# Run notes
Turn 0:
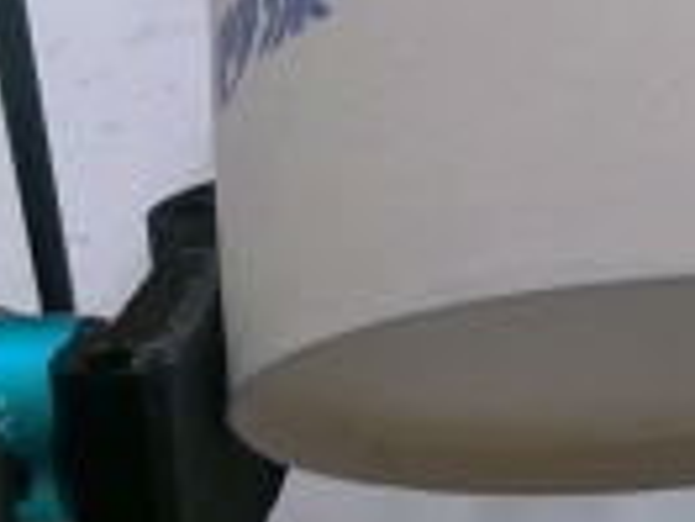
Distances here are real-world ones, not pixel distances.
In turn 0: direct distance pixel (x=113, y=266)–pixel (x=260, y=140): 0.23 m
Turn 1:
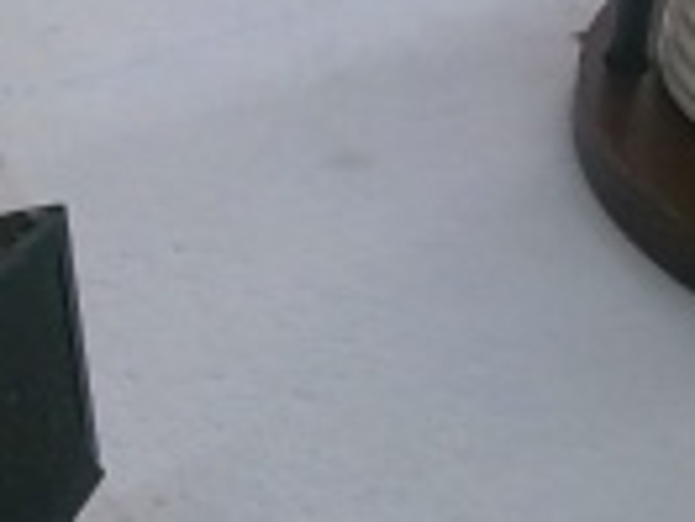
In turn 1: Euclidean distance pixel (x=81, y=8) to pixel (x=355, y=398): 0.12 m
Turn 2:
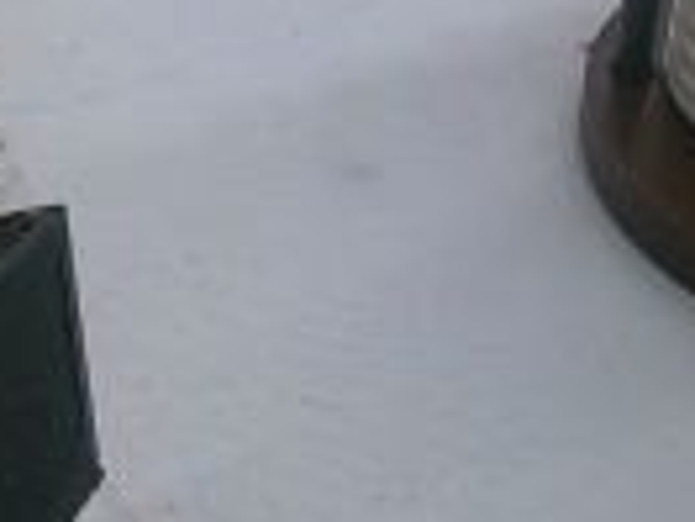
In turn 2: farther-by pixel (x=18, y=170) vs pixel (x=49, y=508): 0.11 m
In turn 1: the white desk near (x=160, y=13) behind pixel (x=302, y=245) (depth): 0.05 m
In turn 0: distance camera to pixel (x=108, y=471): 0.08 m
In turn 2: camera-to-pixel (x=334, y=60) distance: 0.23 m
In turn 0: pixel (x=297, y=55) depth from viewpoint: 0.07 m
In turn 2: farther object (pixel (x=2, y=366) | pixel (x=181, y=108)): pixel (x=181, y=108)
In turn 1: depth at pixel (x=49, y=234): 0.09 m
